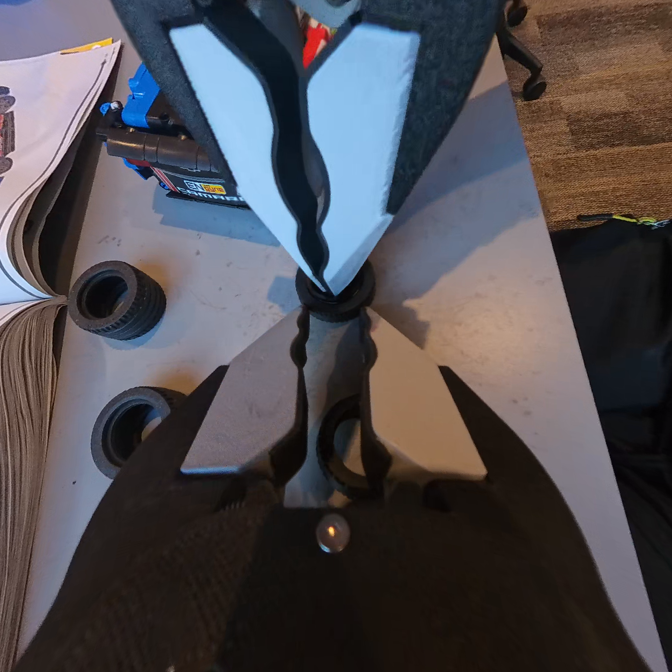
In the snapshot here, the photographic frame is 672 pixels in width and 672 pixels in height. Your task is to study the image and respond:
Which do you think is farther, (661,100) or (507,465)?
(661,100)

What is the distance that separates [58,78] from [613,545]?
0.49 meters

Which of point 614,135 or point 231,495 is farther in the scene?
point 614,135

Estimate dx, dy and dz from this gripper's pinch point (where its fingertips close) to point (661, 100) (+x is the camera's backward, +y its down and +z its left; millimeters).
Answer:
(-798, -780, -1098)

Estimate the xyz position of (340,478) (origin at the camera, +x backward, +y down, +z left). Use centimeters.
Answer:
(-13.2, 6.7, -0.2)

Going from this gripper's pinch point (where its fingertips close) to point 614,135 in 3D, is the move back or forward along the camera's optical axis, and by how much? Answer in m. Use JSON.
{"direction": "forward", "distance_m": 0.783}

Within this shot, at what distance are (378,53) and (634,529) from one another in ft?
1.09

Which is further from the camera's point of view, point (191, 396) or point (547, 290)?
point (547, 290)

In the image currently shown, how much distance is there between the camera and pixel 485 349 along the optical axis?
147 millimetres

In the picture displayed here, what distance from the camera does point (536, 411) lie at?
0.14m

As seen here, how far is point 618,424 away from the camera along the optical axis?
0.747 ft

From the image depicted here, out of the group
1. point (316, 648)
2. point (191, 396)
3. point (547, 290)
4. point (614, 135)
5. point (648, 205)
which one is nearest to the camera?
point (316, 648)

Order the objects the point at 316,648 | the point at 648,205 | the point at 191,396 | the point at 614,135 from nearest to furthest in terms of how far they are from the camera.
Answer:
the point at 316,648, the point at 191,396, the point at 648,205, the point at 614,135

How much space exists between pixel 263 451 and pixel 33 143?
1.003 feet

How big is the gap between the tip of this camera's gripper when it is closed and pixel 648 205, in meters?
1.24

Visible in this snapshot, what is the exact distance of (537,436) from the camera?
0.13m

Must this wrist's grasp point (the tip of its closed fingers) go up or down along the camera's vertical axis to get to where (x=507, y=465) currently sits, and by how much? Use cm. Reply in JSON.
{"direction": "down", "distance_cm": 4.5}

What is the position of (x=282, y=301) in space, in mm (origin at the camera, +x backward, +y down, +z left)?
(-168, -21, 32)

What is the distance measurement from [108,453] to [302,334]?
0.11 metres

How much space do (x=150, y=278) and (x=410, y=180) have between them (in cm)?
16.2

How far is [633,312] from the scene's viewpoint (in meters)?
0.22

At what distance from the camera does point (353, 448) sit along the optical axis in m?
0.14

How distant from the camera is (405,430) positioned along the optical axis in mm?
73

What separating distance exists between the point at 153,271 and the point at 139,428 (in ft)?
0.32

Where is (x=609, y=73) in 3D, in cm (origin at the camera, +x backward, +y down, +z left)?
(-100.4, -93.6, -97.3)

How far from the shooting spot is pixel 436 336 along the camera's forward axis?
0.15 metres

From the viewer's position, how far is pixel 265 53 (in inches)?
2.83
